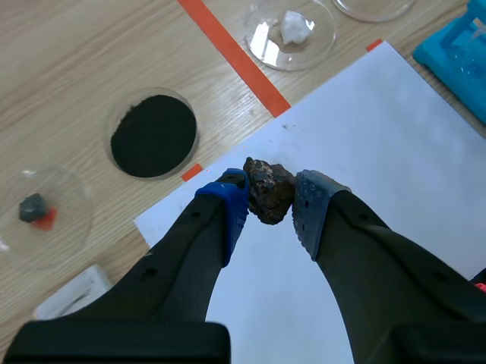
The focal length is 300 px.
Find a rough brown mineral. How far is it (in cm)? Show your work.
Location: (269, 189)
Edges: (259, 220), (272, 164)
Apparent size = √((272 − 259)² + (220 − 164)²) = 57 px
True size ≈ 2.9 cm
Distance = focal length × true size ÷ apparent size = 300 × 2.9 ÷ 57 = 15.3 cm
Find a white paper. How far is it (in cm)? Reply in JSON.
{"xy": [380, 152], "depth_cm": 26.9}
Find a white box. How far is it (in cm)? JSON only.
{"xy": [72, 292], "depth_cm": 23.9}
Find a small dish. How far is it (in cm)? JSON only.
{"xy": [68, 220], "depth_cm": 26.7}
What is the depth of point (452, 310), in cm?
6.3
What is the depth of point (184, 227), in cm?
9.8
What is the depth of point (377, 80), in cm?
28.4
